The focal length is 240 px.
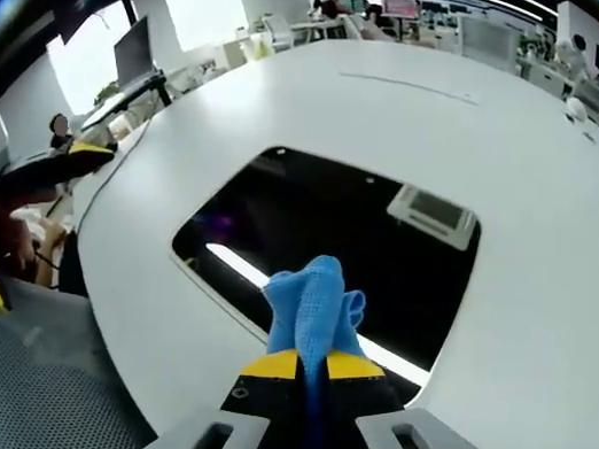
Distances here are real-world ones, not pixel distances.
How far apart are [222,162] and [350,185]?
0.162 metres

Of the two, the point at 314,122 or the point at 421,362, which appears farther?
the point at 314,122

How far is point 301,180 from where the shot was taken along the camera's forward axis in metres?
0.220

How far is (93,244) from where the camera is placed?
0.244m

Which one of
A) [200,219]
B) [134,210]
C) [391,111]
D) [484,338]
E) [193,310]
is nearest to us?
[484,338]

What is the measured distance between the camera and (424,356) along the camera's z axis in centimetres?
10.9

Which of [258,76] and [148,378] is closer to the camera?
[148,378]

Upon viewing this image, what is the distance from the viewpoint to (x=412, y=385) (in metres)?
0.100

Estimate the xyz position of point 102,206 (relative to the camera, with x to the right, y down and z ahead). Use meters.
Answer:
(-0.324, -0.038, 0.303)

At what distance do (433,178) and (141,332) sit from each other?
290 millimetres

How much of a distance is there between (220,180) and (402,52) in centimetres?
76.5

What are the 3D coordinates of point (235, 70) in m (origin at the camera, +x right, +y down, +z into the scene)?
(-0.216, -0.534, 0.694)

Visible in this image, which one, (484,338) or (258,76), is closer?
(484,338)

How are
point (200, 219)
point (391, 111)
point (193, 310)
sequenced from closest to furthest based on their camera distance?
point (193, 310)
point (200, 219)
point (391, 111)

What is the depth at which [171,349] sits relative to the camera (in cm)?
14.0

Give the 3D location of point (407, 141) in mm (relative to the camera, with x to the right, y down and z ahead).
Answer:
(122, -95, 244)

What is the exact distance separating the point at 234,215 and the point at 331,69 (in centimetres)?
47.1

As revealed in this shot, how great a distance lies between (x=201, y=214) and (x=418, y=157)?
224 millimetres

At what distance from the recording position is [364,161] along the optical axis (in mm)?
231

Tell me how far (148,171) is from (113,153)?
0.284 metres

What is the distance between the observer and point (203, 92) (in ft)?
1.898

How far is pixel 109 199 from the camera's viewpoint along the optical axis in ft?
1.015

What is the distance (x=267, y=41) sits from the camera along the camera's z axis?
9.793ft
